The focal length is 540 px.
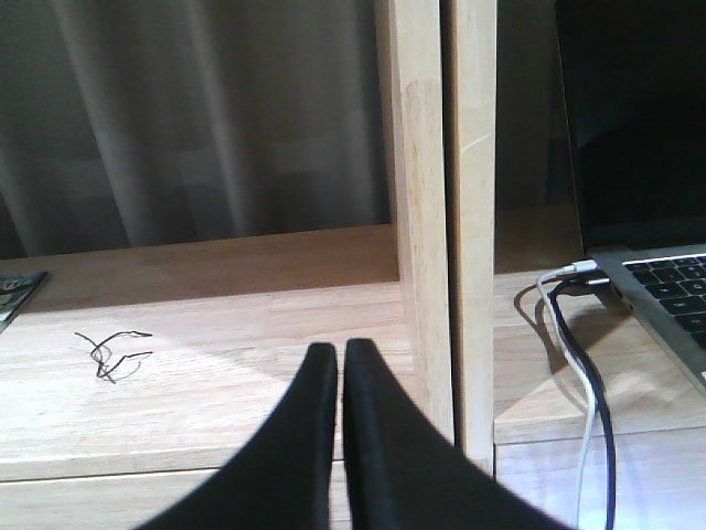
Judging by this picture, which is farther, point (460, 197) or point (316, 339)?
point (316, 339)

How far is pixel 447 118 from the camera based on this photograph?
24.8 centimetres

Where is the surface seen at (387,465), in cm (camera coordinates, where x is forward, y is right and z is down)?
(7.1, 0.6, 2.9)

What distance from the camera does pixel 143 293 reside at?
1.700 ft

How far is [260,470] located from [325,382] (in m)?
0.027

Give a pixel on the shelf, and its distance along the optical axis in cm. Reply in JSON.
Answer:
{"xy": [222, 353], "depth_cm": 41.0}

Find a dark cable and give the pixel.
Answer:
(609, 452)

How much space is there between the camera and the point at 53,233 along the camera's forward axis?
2.265ft

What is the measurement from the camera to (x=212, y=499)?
0.206 feet

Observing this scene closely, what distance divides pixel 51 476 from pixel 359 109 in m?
0.452

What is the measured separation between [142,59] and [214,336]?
0.338 meters

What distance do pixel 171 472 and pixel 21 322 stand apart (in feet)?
0.827

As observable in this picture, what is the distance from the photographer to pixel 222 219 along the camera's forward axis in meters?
0.671

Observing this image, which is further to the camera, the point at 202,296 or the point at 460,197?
the point at 202,296

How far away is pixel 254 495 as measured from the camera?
6.4 cm

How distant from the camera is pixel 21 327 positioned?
0.485 meters

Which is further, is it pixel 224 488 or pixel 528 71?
pixel 528 71

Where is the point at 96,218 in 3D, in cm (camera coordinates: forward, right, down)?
(68.1, -30.7, -2.8)

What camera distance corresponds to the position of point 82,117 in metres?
0.625

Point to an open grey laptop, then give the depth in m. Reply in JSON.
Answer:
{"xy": [667, 292], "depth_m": 0.402}
